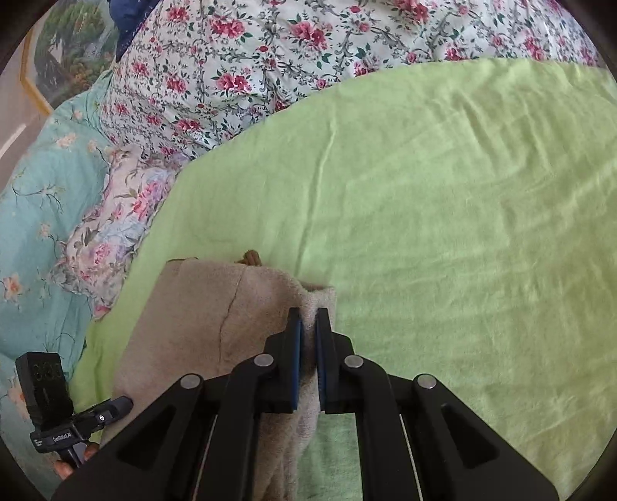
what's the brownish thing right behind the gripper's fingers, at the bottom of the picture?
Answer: a piece of soft tan fabric
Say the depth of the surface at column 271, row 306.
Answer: 122 millimeters
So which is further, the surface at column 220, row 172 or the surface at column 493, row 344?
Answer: the surface at column 220, row 172
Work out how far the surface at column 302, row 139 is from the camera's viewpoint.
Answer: 253 millimeters
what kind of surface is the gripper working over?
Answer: a bed with a green sheet
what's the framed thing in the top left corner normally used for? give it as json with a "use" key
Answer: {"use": "decorating a wall"}
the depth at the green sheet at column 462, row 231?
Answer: 130 millimeters
